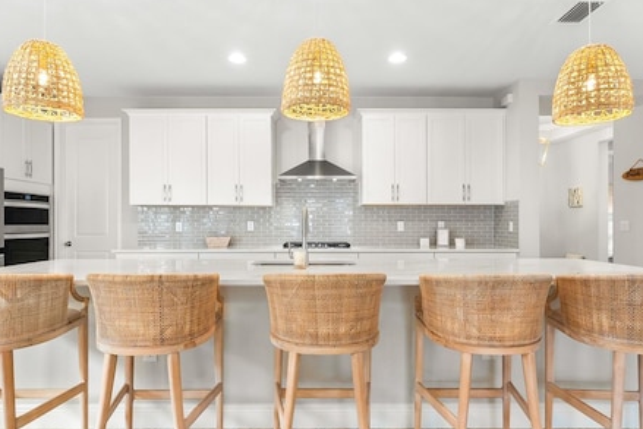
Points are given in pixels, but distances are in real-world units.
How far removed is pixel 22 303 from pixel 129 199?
10.7 feet

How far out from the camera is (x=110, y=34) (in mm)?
3361

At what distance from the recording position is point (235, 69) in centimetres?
410

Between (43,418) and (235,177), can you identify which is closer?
(43,418)

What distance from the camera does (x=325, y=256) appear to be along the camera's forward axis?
170 inches

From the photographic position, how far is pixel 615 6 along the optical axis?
2865mm

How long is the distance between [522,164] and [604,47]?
2.40 metres

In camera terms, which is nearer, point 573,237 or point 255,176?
point 255,176

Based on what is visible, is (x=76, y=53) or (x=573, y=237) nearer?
(x=76, y=53)

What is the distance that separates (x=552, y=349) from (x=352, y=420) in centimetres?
112

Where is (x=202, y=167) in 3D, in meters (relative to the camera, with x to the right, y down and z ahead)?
(-1.30, -0.51, 4.65)

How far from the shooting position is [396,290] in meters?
2.28

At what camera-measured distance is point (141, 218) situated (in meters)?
5.00

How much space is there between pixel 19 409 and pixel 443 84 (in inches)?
176

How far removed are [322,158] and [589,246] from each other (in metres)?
4.89

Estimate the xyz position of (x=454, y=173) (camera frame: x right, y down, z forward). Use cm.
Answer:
(148, -45, 469)

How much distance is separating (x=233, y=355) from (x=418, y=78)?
11.0ft

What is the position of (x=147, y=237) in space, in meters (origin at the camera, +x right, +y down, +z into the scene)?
(-2.06, 0.28, 5.01)

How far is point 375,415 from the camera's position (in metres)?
2.31

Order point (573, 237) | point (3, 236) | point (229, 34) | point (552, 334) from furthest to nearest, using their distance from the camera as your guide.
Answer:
1. point (573, 237)
2. point (3, 236)
3. point (229, 34)
4. point (552, 334)

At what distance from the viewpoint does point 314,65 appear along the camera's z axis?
81.4 inches

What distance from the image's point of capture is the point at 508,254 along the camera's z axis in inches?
176

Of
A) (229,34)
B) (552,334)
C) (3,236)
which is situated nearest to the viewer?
(552,334)
